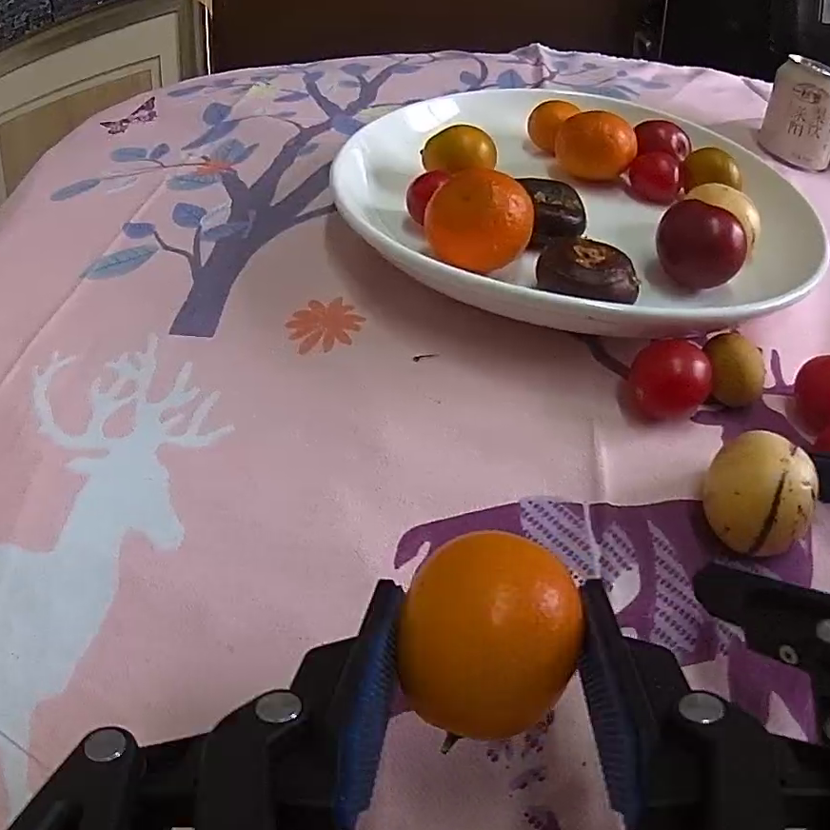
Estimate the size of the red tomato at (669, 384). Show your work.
True size ≈ 2.8 cm
Edge pixels: (669, 339), (669, 418)
Apparent size = 418 - 339 = 79 px
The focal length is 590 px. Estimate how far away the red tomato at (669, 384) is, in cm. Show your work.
Distance from the camera = focal length · true size / apparent size = 590 · 2.8 / 79 = 20.9 cm
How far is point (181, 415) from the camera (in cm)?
20.0
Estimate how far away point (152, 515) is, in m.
0.173
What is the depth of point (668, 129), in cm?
30.1
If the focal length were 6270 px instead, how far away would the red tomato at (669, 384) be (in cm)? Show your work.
Distance from the camera = focal length · true size / apparent size = 6270 · 2.8 / 79 = 222.2 cm
